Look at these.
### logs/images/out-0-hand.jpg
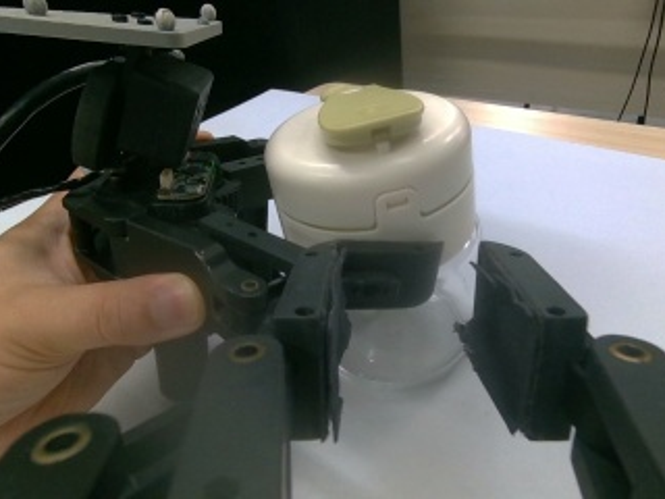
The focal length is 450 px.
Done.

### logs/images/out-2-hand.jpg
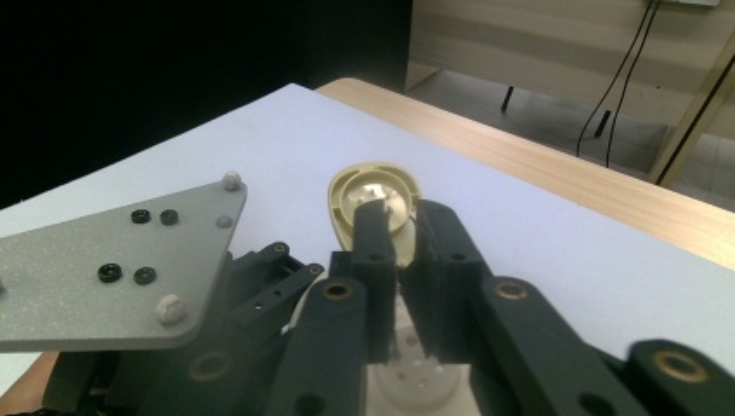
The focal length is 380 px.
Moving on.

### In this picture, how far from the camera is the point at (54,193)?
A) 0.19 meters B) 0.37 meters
B)

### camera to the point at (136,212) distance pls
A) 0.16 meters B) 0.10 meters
B)

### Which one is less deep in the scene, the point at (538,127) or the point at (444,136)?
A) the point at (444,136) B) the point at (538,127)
A)

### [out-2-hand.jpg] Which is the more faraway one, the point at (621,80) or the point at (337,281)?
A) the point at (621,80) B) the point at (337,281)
A)

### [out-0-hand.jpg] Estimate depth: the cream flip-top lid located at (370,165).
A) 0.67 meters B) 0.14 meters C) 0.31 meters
B)

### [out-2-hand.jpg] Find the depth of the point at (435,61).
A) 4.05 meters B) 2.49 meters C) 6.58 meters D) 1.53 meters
D)

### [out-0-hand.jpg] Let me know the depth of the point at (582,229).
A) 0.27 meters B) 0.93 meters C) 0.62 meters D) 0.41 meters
A)

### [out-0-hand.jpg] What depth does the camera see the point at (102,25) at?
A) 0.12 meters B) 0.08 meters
A)

